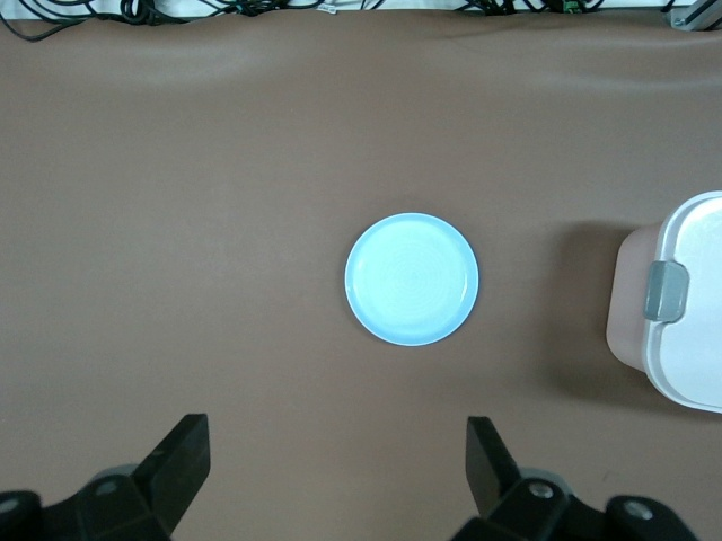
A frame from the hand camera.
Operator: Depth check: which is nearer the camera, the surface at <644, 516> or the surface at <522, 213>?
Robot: the surface at <644, 516>
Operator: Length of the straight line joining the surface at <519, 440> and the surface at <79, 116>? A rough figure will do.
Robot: about 80 cm
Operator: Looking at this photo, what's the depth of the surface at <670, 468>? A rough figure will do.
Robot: about 62 cm
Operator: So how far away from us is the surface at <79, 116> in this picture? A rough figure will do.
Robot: about 65 cm
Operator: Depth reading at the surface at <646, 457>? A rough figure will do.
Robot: about 62 cm
